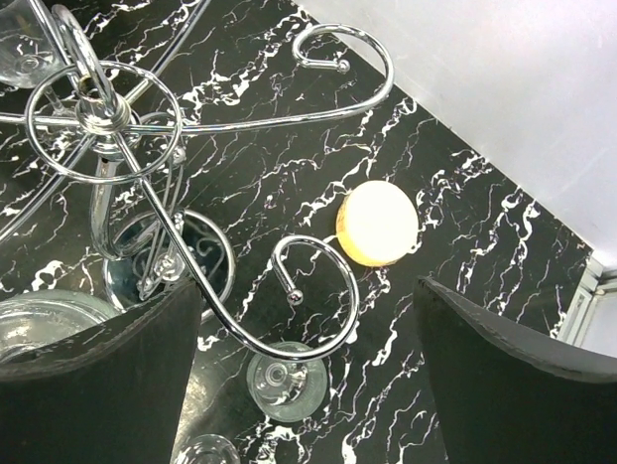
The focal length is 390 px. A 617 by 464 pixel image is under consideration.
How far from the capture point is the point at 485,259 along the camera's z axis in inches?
22.07

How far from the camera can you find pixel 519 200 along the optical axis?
1.990ft

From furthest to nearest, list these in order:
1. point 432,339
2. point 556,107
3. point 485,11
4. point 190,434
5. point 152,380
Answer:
point 556,107 → point 485,11 → point 190,434 → point 432,339 → point 152,380

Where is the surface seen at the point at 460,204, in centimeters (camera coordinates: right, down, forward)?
(22.8, -4.2, 57.9)

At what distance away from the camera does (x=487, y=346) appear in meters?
0.087

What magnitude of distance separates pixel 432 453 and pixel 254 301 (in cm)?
28.6

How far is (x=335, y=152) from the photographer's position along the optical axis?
0.554m

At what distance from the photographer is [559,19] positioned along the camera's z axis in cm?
41.2

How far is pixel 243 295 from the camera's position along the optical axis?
467 millimetres

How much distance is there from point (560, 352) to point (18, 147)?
558 millimetres

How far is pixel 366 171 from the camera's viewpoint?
0.556m

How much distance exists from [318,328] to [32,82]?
388 millimetres

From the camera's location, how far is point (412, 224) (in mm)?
502

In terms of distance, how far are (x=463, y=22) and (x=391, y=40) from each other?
0.365ft

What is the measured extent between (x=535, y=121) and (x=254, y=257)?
1.365 feet

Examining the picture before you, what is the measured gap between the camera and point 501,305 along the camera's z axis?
54.5 centimetres

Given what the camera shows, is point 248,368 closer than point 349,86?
Yes

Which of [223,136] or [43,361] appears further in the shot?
[223,136]

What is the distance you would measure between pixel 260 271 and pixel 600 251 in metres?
0.546

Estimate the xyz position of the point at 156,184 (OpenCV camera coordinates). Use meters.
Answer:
(-0.188, -0.059, 0.481)

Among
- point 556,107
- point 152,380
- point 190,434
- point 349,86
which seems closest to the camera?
point 152,380

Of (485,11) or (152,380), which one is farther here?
(485,11)

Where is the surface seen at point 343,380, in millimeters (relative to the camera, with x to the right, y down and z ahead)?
(42, 178, 465)
